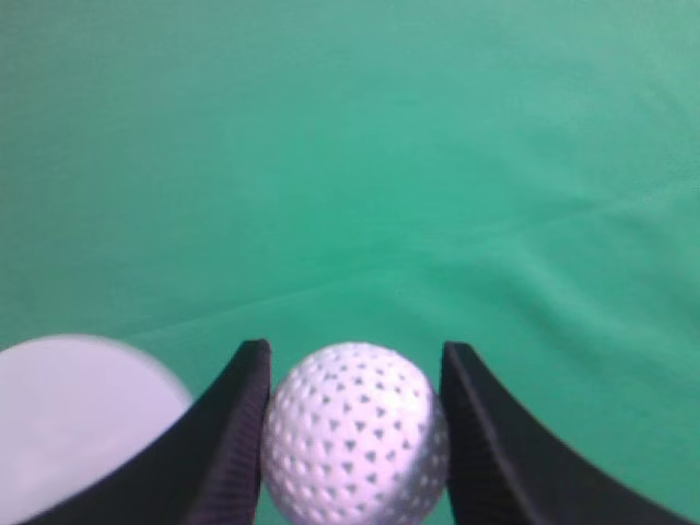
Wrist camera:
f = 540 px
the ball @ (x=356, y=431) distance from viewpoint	10 cm
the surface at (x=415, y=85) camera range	24 cm
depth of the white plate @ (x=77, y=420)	25 cm
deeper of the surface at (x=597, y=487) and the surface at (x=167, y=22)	The surface at (x=167, y=22)
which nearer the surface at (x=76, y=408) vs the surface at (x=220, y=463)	The surface at (x=220, y=463)
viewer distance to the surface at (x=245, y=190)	24 cm
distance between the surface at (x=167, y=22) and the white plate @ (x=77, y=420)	18 cm
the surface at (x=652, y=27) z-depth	23 cm
